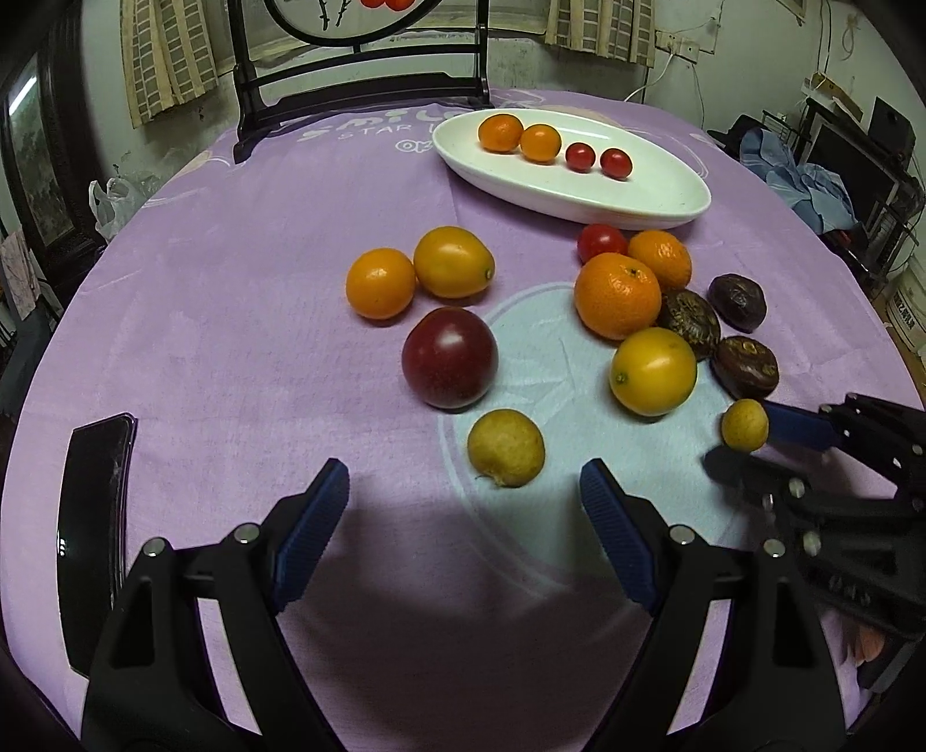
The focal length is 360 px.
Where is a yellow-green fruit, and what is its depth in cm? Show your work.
Position in the image: (506, 450)
Edges: (473, 425), (540, 469)
Span in pixels = sqrt((540 - 473)**2 + (469 - 425)**2) = 80 px
Real span ~ 2.8 cm
Distance from the camera = focal length * real span / span in pixels = 360 * 2.8 / 80 = 12.6 cm
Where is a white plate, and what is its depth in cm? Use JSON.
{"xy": [664, 194], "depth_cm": 26.7}
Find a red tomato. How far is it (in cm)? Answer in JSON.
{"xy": [599, 239], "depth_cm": 18.6}
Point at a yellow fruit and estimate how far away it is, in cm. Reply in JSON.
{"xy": [654, 367], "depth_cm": 12.4}
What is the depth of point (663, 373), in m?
0.123
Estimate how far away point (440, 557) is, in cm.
11.2
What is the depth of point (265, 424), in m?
0.139
